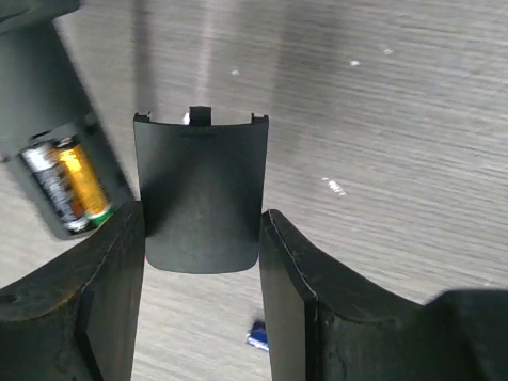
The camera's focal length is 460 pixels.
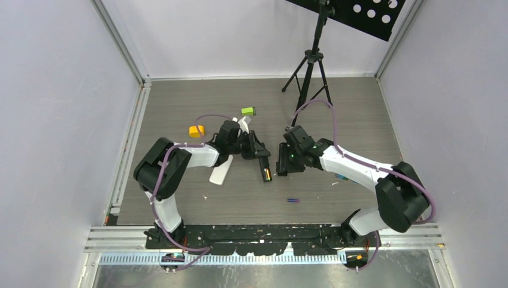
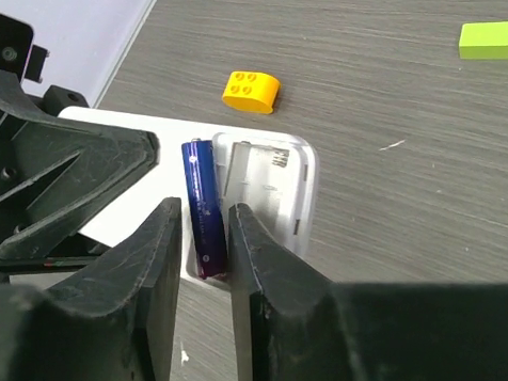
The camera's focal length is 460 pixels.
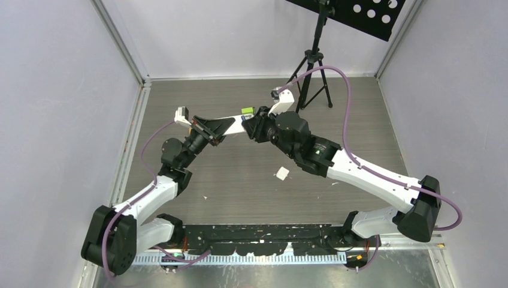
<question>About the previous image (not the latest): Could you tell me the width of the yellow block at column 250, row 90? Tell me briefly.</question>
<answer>Somewhere near 5.9 cm.</answer>
